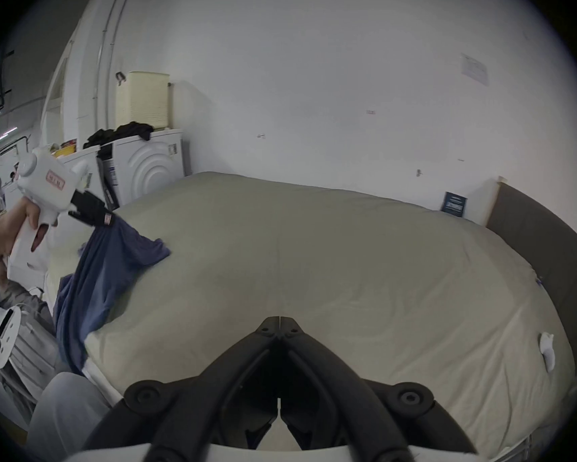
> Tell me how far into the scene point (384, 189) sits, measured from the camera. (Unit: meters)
Roughly 1.030 m
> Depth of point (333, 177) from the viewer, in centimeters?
Roughly 109.5 cm
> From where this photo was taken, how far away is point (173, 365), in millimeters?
Roughly 205 mm
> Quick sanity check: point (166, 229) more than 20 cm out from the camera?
Yes
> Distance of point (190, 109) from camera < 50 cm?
No
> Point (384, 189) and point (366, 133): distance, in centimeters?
Roughly 34.4 cm
